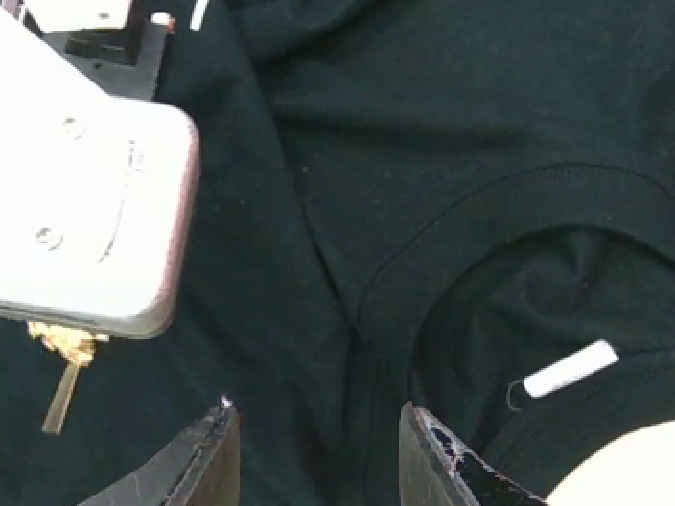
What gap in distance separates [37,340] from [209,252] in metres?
0.082

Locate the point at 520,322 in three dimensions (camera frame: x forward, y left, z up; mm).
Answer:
(254, -61, -24)

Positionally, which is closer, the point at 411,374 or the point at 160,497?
the point at 160,497

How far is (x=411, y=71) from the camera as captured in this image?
278 mm

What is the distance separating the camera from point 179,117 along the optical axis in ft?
0.444

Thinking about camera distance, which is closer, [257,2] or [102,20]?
[102,20]

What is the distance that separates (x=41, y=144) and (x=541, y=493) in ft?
0.666

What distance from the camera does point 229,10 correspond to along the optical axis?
0.902 feet

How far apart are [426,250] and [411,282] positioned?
0.014m

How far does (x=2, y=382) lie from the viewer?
30.3 cm

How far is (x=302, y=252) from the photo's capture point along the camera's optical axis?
0.263m

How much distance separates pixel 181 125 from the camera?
0.135 metres

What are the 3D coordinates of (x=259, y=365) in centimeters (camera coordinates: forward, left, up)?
(27.7, 2.9, -4.2)

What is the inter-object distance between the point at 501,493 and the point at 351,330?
0.554 feet

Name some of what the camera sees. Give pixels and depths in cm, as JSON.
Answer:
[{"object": "brooch", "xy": [58, 407], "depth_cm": 29.4}, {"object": "shirt", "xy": [614, 73], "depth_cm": 26.4}]

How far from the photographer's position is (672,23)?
0.262 metres

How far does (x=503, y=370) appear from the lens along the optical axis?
0.255m

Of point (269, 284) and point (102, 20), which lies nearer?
point (102, 20)
